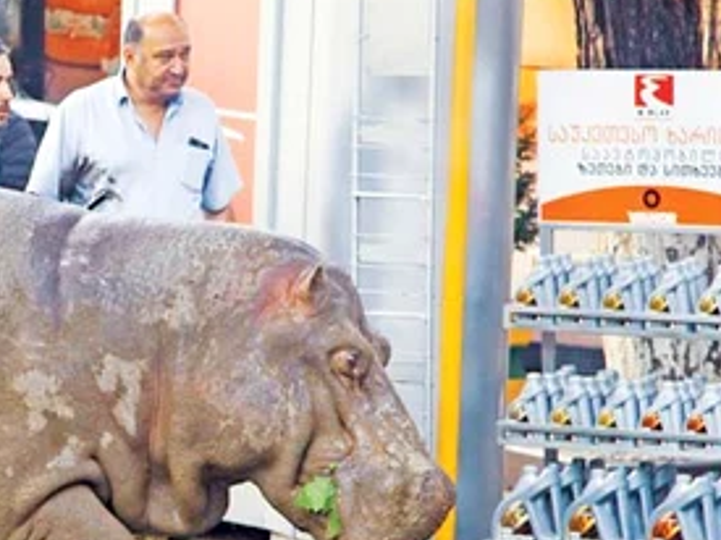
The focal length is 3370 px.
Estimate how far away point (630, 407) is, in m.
10.81
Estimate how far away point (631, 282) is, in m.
10.81
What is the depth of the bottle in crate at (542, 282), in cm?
1091.4
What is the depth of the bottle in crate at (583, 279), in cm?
1083.6
